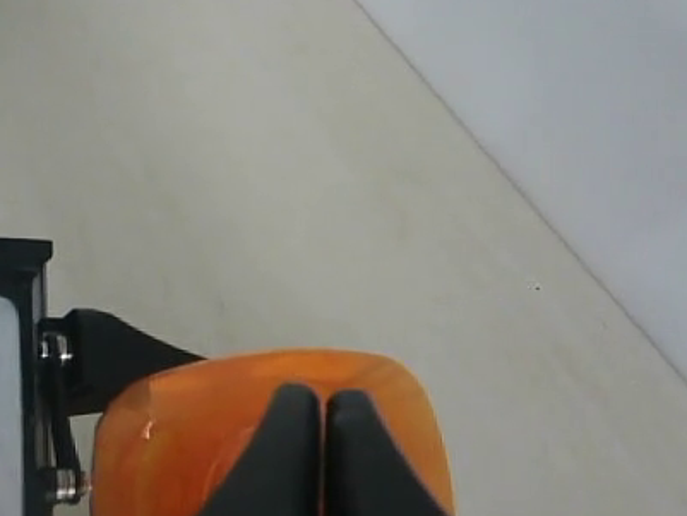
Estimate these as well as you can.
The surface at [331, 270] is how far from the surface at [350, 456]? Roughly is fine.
392 millimetres.
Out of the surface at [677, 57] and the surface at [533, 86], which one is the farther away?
The surface at [533, 86].
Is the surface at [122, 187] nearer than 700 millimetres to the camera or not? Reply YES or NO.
YES.
